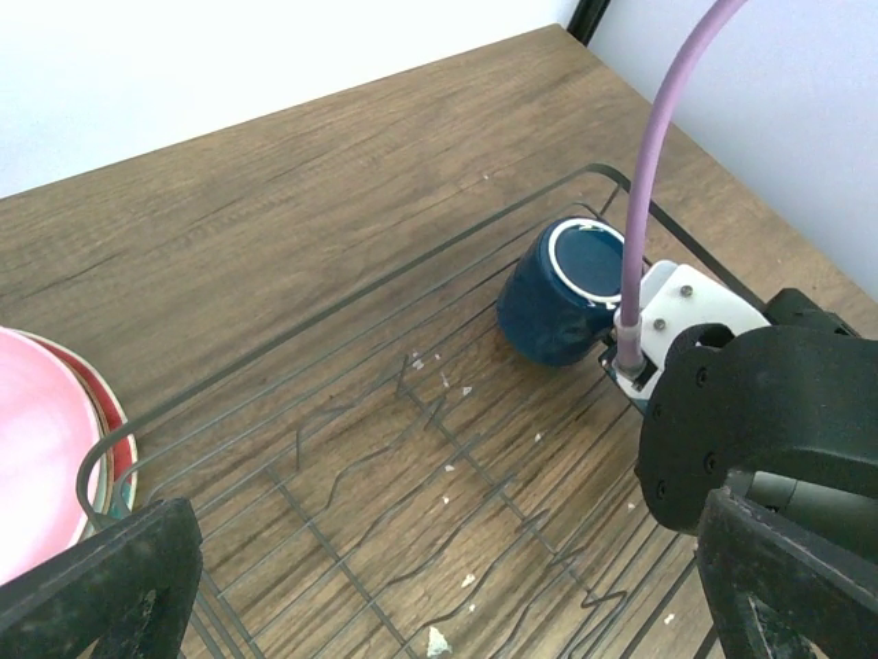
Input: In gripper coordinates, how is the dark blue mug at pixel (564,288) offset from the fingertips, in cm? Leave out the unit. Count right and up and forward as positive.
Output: [7.5, -4.6, 25.0]
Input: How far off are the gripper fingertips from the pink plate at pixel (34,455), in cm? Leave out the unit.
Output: 31.1
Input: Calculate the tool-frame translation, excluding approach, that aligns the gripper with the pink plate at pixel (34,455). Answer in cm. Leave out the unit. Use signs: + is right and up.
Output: [-23.2, -11.7]
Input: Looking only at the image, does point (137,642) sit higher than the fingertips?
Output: no
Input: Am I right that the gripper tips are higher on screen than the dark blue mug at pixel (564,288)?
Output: no
